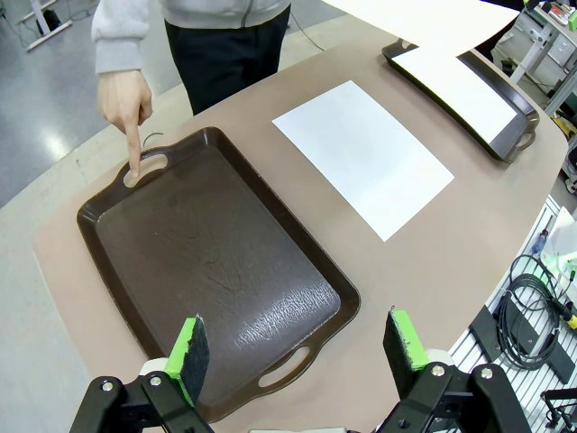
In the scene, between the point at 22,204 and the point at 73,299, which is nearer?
the point at 73,299

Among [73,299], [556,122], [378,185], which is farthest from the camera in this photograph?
[556,122]

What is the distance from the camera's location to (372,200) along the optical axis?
532mm

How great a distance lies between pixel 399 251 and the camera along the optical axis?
0.500m

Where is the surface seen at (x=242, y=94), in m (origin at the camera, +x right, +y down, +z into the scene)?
(-0.091, -0.250, 0.606)

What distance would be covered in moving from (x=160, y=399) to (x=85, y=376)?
150.1 centimetres

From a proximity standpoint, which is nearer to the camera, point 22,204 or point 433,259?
point 433,259

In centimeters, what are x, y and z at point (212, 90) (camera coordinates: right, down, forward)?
(-19.1, -32.8, 76.0)

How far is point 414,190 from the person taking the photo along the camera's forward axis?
21.51 inches

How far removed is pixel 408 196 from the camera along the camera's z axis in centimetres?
54.0

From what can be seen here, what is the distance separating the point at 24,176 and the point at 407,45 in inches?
78.78

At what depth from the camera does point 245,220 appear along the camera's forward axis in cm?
49.5

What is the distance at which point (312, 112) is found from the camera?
0.597 metres

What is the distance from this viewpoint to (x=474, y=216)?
1.761 ft

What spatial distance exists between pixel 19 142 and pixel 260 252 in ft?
6.759

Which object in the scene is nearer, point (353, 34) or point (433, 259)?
point (433, 259)

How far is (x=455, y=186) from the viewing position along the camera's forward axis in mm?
558

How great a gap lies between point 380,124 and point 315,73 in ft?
0.597

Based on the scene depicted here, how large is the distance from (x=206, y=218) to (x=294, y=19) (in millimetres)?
2195

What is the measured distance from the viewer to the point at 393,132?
59.5cm

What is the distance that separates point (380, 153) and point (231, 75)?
41.9 centimetres

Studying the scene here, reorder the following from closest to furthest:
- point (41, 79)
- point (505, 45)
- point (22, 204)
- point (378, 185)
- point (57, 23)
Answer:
point (378, 185)
point (22, 204)
point (41, 79)
point (57, 23)
point (505, 45)

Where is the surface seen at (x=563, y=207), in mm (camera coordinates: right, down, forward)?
(818, -40, 721)
